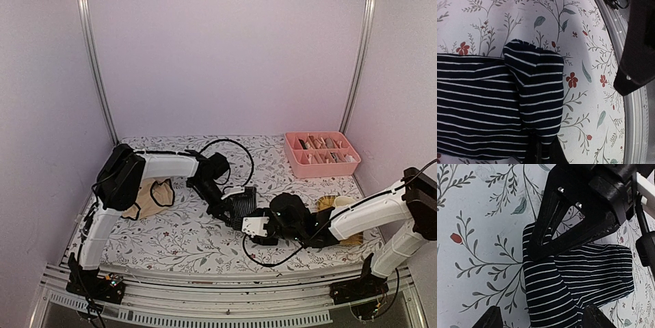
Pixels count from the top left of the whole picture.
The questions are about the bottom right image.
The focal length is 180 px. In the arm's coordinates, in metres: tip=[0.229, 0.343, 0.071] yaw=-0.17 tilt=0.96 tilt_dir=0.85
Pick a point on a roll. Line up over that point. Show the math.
Roll: pixel (573, 281)
Spot straight below the gripper: (498, 302)
Gap right in the image ≈ 0.080 m
Gap up in the image ≈ 0.018 m
Image right, in the arm's axes = (cos(yaw), sin(yaw)) = (cos(-0.17), sin(-0.17)) = (0.986, -0.169)
Image up, in the arm's axes = (-sin(yaw), cos(yaw)) = (0.169, 0.986)
Move = gap right × image right + gap up × image up = 0.080 × (0.986, -0.169) + 0.018 × (0.169, 0.986) = (0.082, 0.004) m
New position = tip + move = (0.229, 0.343) + (0.082, 0.004) = (0.311, 0.347) m
Length of the move = √(0.082² + 0.004²) = 0.082 m
Already lined up (within 0.02 m)? 0.082 ≥ 0.02, so no
